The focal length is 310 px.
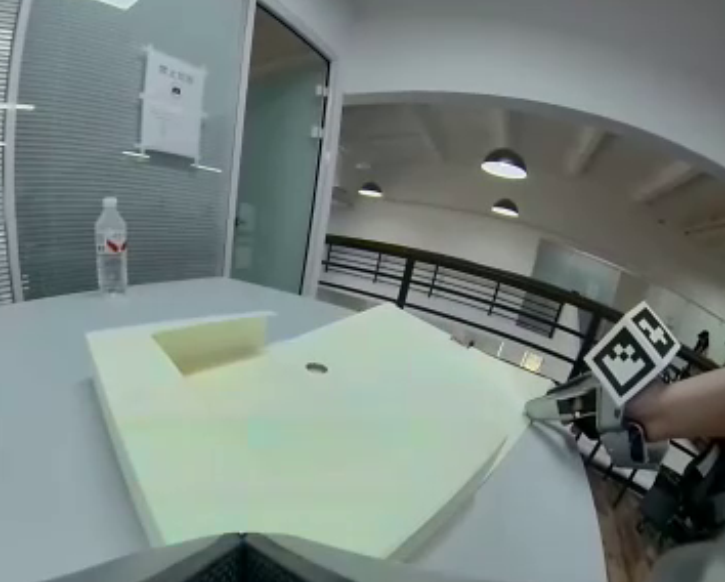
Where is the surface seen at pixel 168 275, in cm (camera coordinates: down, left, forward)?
(-12.2, 90.9, 132.9)

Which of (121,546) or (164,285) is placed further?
(164,285)

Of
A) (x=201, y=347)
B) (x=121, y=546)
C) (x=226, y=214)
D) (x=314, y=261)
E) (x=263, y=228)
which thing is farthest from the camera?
(x=314, y=261)

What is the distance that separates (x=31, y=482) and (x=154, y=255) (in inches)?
54.54

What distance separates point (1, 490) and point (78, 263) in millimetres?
1204

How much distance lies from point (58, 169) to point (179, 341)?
1.130m

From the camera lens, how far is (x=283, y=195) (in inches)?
86.72

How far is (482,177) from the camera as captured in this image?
180.07 inches

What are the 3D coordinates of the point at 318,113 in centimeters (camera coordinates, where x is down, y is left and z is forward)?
(-137.4, 25.3, 240.4)

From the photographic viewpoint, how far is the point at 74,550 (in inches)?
2.82

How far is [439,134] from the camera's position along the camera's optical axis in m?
4.337

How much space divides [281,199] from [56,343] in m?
2.029

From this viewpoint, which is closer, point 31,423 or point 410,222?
point 31,423

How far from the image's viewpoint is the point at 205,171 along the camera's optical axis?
56.80 inches

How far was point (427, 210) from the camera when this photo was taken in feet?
17.147

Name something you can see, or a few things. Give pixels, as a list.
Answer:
- folder (308, 431)
- water bottle (111, 246)

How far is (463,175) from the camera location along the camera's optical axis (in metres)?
4.645

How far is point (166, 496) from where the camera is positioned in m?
0.091
